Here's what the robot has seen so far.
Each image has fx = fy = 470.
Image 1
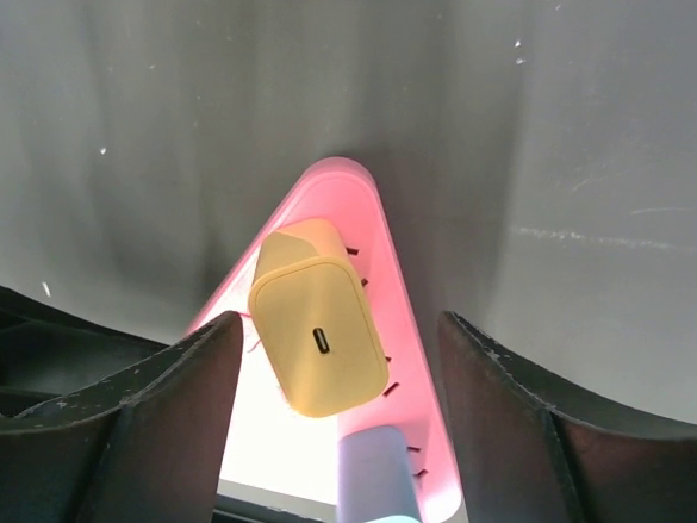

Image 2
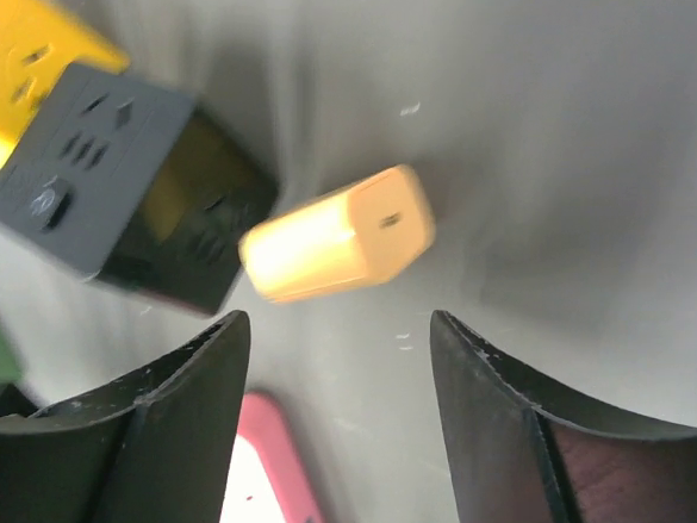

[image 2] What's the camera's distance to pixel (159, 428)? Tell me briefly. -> The camera depth at pixel (159, 428) is 7.7 centimetres.
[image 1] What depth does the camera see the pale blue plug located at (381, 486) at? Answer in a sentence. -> Seen from the camera, the pale blue plug located at (381, 486) lies at a depth of 15.2 centimetres.
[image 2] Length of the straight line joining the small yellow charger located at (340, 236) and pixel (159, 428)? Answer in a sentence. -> The Euclidean distance from the small yellow charger located at (340, 236) to pixel (159, 428) measures 6.5 centimetres.
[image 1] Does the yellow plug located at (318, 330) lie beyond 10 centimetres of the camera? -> yes
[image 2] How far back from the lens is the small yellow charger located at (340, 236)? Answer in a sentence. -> The depth of the small yellow charger located at (340, 236) is 12.5 centimetres.
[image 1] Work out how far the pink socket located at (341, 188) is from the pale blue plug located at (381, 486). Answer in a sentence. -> Taking depth into account, the pink socket located at (341, 188) and the pale blue plug located at (381, 486) are 9.7 centimetres apart.
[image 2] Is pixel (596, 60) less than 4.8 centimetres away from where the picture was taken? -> no
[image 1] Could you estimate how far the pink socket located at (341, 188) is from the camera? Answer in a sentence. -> The range from the camera to the pink socket located at (341, 188) is 14.7 centimetres.
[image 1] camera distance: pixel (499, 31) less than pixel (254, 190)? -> yes
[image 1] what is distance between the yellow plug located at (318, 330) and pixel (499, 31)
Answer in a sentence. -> A string stretched from the yellow plug located at (318, 330) to pixel (499, 31) would measure 11.0 centimetres.
